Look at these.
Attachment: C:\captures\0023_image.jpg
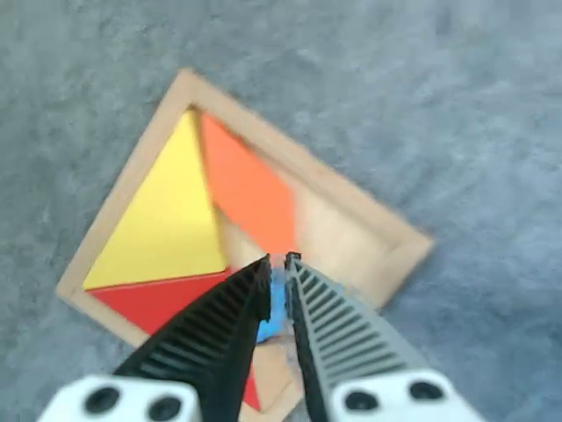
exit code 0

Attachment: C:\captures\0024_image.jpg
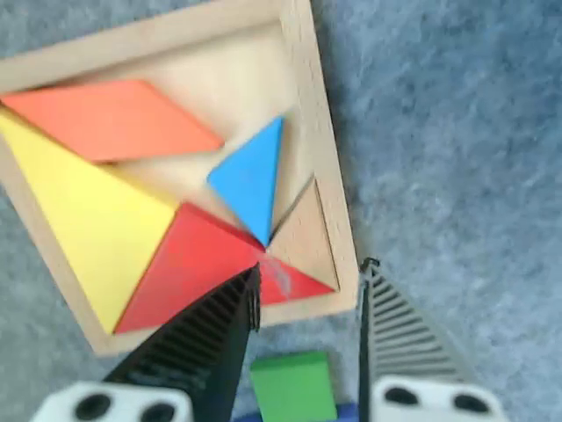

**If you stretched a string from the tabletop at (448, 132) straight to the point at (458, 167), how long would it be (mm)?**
15

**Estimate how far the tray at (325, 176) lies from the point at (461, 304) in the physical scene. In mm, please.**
86

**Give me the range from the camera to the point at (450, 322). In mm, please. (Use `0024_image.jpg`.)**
180

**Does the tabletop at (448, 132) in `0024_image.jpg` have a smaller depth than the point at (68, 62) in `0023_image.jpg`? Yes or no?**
Yes

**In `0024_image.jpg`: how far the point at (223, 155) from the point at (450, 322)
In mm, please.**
125

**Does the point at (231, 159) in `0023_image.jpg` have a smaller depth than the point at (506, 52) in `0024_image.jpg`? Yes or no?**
No

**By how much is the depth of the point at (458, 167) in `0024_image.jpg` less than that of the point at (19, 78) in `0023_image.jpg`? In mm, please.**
33

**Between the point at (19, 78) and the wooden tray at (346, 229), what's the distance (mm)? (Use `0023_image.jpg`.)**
165

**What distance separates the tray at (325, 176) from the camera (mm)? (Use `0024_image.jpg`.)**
153

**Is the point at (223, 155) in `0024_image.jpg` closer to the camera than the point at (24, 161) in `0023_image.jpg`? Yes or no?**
Yes

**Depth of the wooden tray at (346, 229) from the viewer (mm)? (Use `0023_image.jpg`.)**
173

